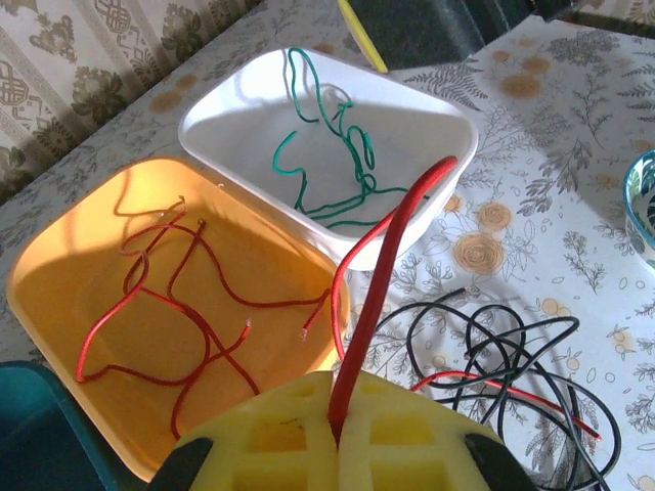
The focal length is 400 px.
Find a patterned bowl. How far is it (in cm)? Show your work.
Position in the image: (640, 178)
Edge pixels: (639, 158), (639, 254)
Apparent size = 254 - 158 = 96 px
Physical size ≈ 6.9 cm
Distance = focal length × physical size / apparent size = 400 × 6.9 / 96 = 28.8 cm
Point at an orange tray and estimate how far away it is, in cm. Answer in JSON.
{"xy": [67, 276], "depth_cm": 32.8}
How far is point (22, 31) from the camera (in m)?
0.390
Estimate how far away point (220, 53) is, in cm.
52.6
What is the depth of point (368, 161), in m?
0.373
